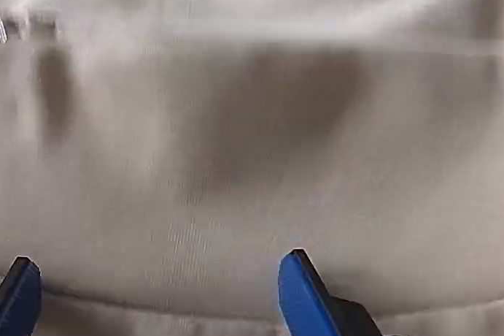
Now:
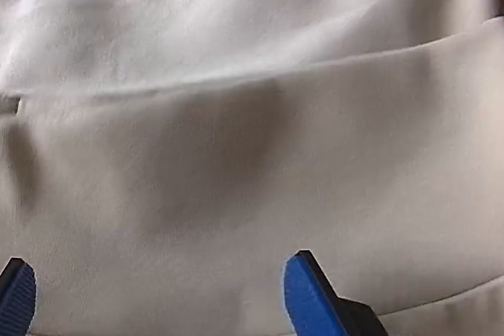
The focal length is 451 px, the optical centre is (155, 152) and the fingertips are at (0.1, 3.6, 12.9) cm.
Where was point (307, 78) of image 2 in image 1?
[369, 54]
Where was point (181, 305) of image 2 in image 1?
[223, 273]
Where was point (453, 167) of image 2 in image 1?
out of view
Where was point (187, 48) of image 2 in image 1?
[243, 1]
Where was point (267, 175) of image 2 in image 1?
[322, 147]
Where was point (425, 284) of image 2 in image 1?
[471, 284]
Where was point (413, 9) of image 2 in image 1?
[474, 9]
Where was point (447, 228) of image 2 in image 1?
[494, 232]
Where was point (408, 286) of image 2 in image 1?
[456, 284]
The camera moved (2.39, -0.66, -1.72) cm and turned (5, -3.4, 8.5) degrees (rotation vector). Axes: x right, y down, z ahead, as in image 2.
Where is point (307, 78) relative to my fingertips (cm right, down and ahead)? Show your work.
In image 1: (369, 54)
Lens distortion: too large to triangulate
Depth ≈ 15.2 cm
Right of the camera ≈ 5.4 cm
Down from the camera ≈ -2.6 cm
From the fingertips = (right, down, depth) - fingertips = (5.4, -2.6, 15.2) - (0.1, 3.6, 12.9) = (5.3, -6.2, 2.3) cm
Between the fingers? no
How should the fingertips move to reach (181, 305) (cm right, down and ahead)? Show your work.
In image 1: (223, 273)
Lens distortion: small
Corrected for the turn = (223, 273) rotated by (-5, 3.4, -8.5) degrees = (274, 304)
Parallax in x = 274 - 181 = 93 px
Pixels from centre = 274 - 155 = 119 px
Depth = (focal length * move right - pixels from centre * move ahead) / parallax = (451 * 2.39 - 119 * (-1.72)) / 93 = (1077.89 - (-204.68)) / 93 = 1282.57 / 93 = 13.8 cm
Right of the camera ≈ 0.8 cm
Down from the camera ≈ 4.9 cm
From the fingertips = (right, down, depth) - fingertips = (0.8, 4.9, 13.8) - (0.1, 3.6, 12.9) = (0.7, 1.3, 0.9) cm
Between the fingers? maybe
